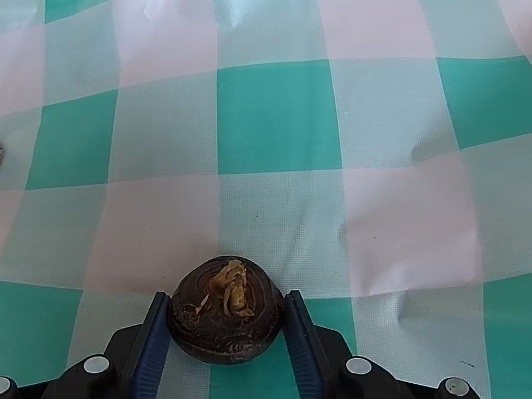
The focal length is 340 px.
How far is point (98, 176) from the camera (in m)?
0.166
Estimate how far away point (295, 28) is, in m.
0.151
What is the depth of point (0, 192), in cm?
17.1
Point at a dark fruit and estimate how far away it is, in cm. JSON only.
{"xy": [227, 309], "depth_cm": 10.7}
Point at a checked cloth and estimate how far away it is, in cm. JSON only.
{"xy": [280, 120], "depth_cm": 15.3}
